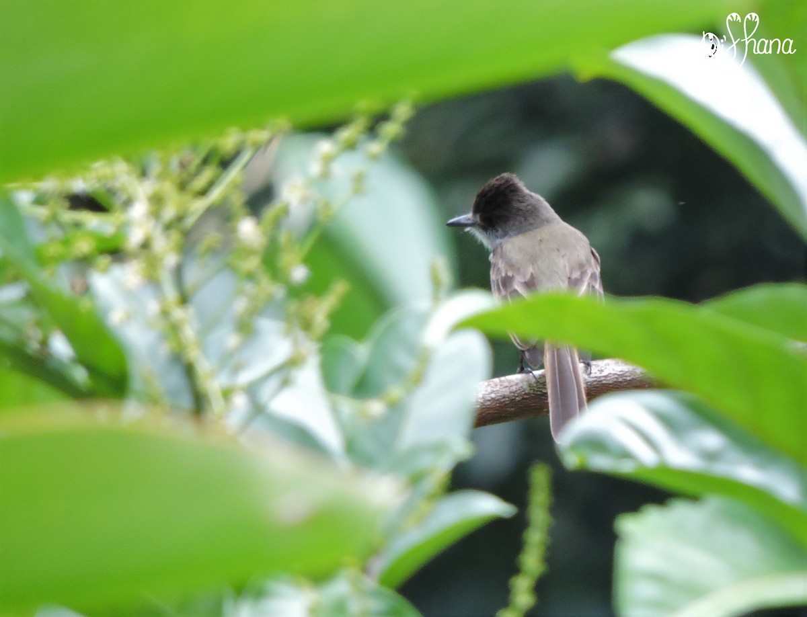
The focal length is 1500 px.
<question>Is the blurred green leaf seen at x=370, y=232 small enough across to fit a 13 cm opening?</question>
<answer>yes</answer>
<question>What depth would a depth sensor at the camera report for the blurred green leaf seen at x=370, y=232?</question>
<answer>about 83.4 cm</answer>
